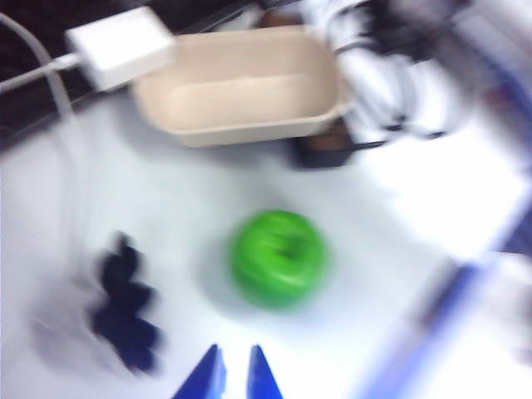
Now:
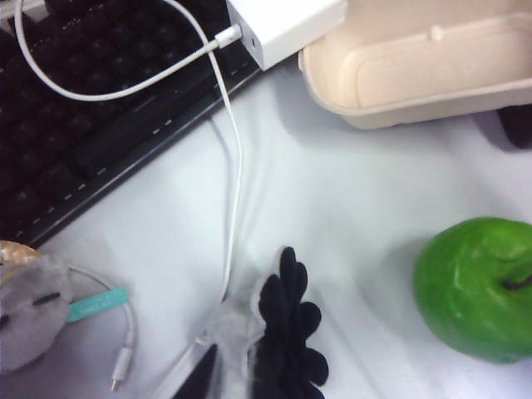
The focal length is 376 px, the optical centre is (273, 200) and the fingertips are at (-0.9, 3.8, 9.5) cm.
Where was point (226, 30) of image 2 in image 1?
[66, 55]
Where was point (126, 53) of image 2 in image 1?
out of view
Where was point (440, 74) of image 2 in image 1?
[246, 110]
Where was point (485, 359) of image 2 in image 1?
[273, 309]
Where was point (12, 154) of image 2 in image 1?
out of view
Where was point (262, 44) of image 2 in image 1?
[103, 69]
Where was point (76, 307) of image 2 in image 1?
out of view
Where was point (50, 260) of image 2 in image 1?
out of view
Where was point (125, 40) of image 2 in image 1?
out of view
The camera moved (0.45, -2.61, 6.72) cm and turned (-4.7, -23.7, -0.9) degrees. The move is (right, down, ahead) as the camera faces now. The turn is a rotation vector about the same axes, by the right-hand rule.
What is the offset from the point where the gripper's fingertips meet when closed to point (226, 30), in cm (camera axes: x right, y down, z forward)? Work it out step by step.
Match in image 1: (66, 55)
Lens distortion: small, but the parallax is too slight for a reliable depth
Estimated depth ≈ 25.0 cm
Right of the camera = (x − centre x) × depth ÷ focal length = (226 − 273) × 25.0 ÷ 376 = -3.1 cm
Down from the camera = (y − centre y) × depth ÷ focal length = (30 − 200) × 25.0 ÷ 376 = -11.3 cm
Offset = (right, down, depth) − fingertips = (-3.1, -11.3, 25.0) − (-0.9, 3.8, 9.5) = (-2.2, -15.1, 15.5) cm
Would closing now pinch that exact spot? no
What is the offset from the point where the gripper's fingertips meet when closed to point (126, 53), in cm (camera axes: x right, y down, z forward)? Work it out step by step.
Match in image 1: out of view, so can't triangulate
Estimated depth ≈ 26.1 cm
Right of the camera = (x − centre x) × depth ÷ focal length = (126 − 273) × 26.1 ÷ 376 = -10.2 cm
Down from the camera = (y − centre y) × depth ÷ focal length = (53 − 200) × 26.1 ÷ 376 = -10.2 cm
Offset = (right, down, depth) − fingertips = (-10.2, -10.2, 26.1) − (-0.9, 3.8, 9.5) = (-9.3, -14.0, 16.6) cm
Would closing now pinch that exact spot? no
